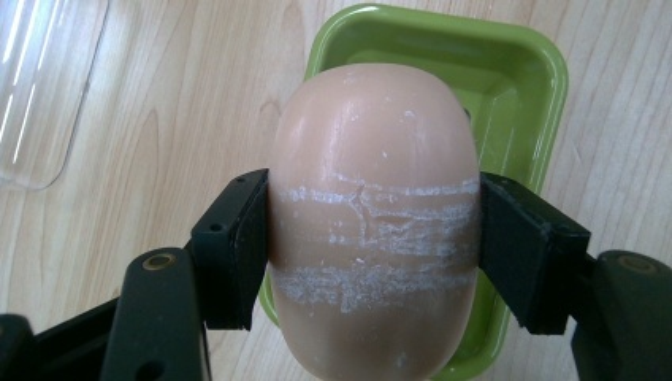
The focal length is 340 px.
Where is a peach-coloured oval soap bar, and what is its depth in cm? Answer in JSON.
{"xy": [374, 180], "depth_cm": 7.3}
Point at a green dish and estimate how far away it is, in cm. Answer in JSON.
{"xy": [498, 62], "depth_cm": 12.6}
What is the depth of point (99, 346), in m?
0.06
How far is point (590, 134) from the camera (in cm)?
14.3
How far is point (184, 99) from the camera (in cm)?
17.4
